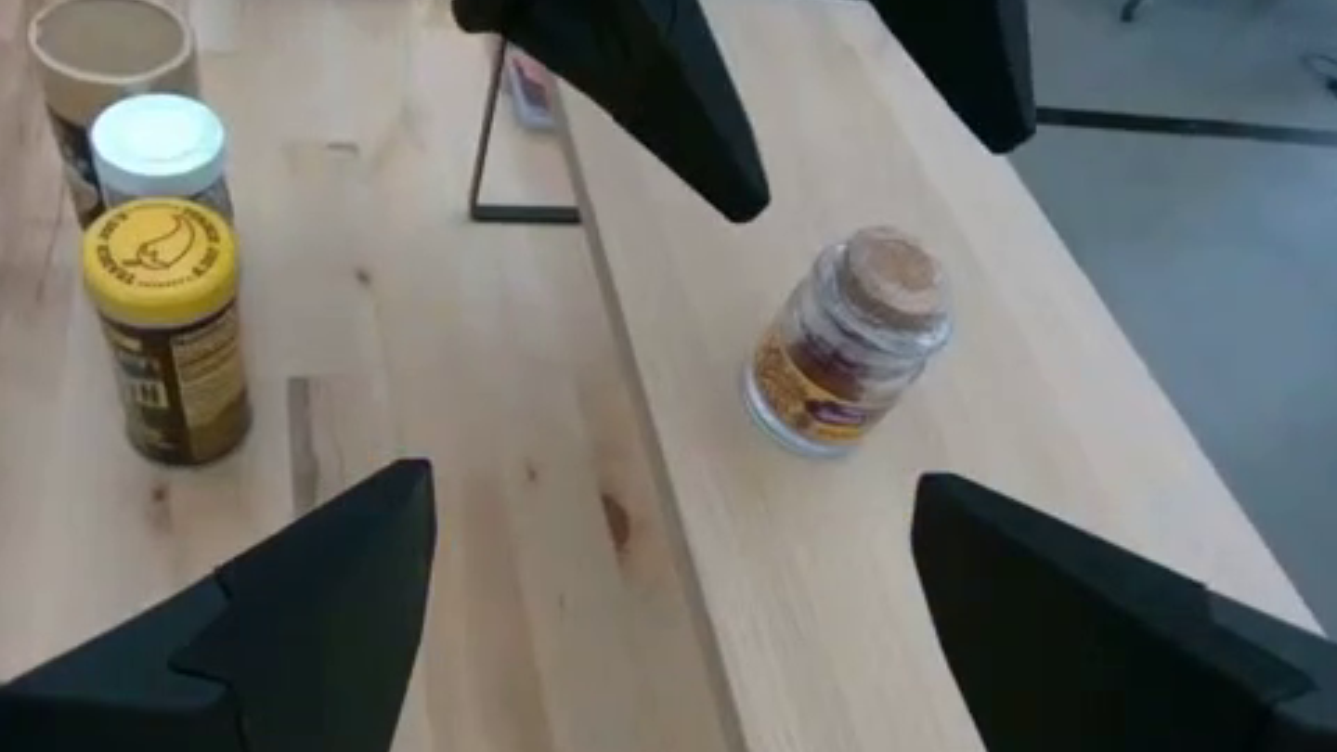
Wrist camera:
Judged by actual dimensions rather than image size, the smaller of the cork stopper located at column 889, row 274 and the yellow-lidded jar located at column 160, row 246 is the cork stopper.
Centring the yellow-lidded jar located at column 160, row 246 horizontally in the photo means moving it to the right.
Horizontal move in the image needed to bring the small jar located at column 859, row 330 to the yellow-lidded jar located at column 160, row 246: left.
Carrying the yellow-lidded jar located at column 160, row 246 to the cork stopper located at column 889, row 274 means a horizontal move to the right in the frame.
